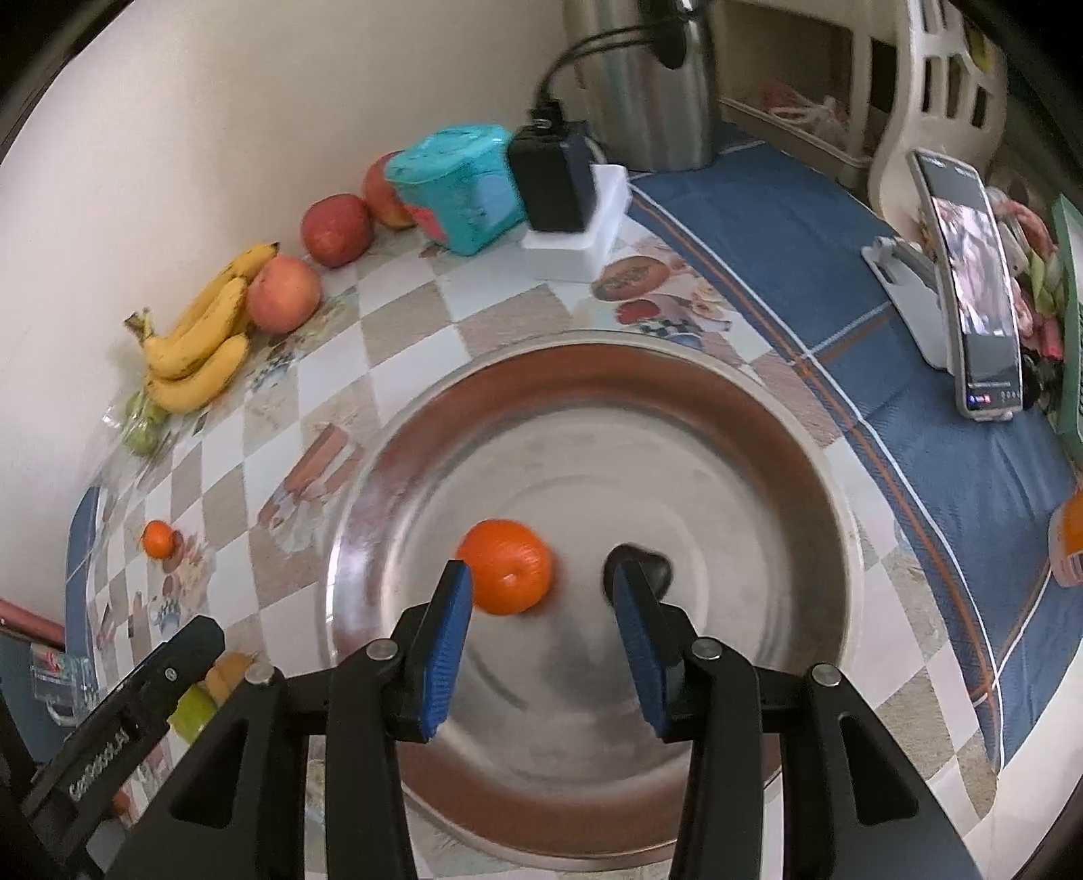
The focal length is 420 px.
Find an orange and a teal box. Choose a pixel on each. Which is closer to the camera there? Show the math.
Orange: pixel (509, 560), depth ~ 16.0 cm
Teal box: pixel (453, 179), depth ~ 22.7 cm
Depths: 16.0 < 22.7
Answer: orange
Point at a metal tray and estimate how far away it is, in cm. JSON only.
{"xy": [603, 441], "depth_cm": 20.1}
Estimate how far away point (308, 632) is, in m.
0.204
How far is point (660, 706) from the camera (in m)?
0.066
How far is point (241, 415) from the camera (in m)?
0.294
